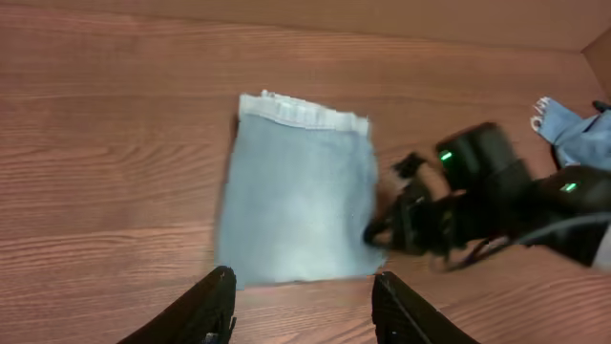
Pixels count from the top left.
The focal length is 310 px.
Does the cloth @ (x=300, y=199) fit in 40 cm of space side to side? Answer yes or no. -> yes
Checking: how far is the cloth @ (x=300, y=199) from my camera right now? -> 0.480 m
